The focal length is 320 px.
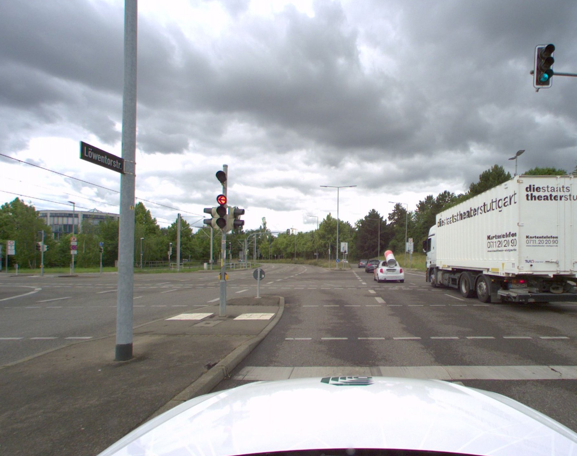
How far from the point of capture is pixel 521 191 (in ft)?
24.2

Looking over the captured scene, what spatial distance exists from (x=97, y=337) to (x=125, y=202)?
11.1 feet

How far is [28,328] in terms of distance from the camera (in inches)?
318

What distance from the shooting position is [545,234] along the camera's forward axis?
7.00 metres

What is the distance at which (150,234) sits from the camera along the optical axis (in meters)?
56.8

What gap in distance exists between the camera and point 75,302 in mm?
12892

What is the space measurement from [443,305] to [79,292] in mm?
17172

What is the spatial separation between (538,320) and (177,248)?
73.0 metres

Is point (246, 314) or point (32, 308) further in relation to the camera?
point (32, 308)

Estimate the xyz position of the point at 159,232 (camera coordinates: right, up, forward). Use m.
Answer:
(-25.57, -1.25, 70.37)

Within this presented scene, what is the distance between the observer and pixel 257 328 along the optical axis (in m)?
6.88

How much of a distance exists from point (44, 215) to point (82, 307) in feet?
272

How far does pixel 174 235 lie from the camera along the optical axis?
74.7 m

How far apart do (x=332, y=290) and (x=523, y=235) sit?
29.8ft

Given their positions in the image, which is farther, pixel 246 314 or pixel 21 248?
pixel 21 248

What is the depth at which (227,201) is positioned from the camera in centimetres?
849

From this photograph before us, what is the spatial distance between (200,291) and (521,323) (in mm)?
13255

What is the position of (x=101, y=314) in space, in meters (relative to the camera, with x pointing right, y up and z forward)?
(-5.18, -2.47, 9.84)

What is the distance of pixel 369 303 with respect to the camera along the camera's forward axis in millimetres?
9979

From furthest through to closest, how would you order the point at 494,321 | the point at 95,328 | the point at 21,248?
the point at 21,248 > the point at 95,328 > the point at 494,321

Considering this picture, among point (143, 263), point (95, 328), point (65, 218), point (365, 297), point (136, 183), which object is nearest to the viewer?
point (136, 183)

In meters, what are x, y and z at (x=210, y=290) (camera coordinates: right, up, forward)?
(-3.71, -3.08, 16.21)

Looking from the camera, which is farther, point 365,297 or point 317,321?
point 365,297
